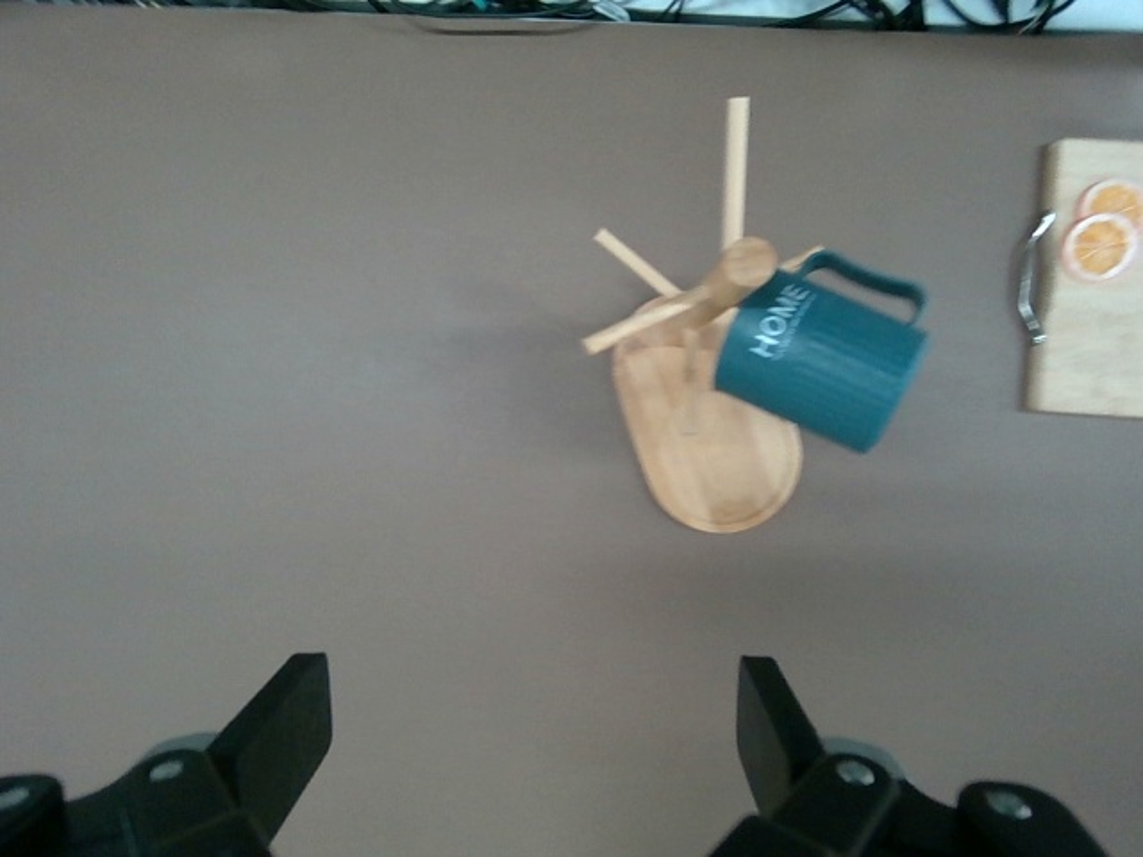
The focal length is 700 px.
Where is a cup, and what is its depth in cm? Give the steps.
Location: (811, 356)
Opposite edges: (742, 303), (911, 379)
Size in the image = √((911 − 742)² + (379 − 303)²) = 185 px
Real size ≈ 9.7 cm
Distance = focal length × real size ÷ size in the image = 700 × 9.7 ÷ 185 = 36.7 cm
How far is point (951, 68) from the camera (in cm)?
61.2
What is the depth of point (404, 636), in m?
0.631
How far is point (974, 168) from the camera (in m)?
0.614
